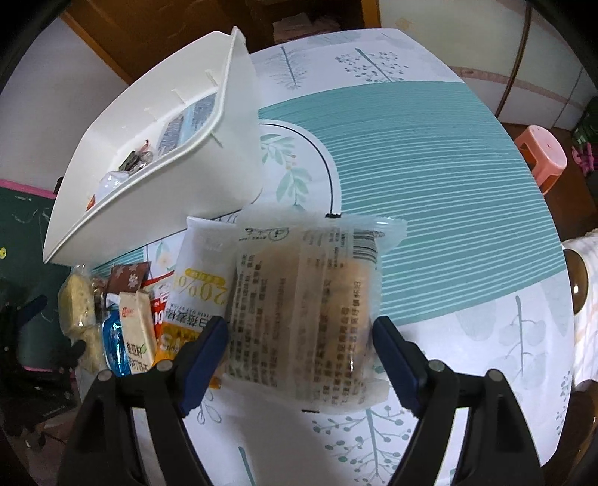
Question: Does the camera see the translucent pack near column 307, row 310 from a shorter distance than the white tablecloth near column 430, row 157? (yes/no)
Answer: yes

Question: Determine the distance from the plain white bin near column 157, row 150 to the white tablecloth near column 430, row 157. Answer in cm. Answer in a sentence.
Answer: The plain white bin near column 157, row 150 and the white tablecloth near column 430, row 157 are 26.4 cm apart.

Question: So how far away from us is pixel column 458, row 109 in this picture (cm)? Answer in a sentence.
Answer: From the viewpoint of this photo, pixel column 458, row 109 is 15.1 cm away.

Question: Distance of the plain white bin near column 157, row 150 from the lens (cm)? Answer in a sentence.
Answer: The camera is separated from the plain white bin near column 157, row 150 by 19.3 cm.

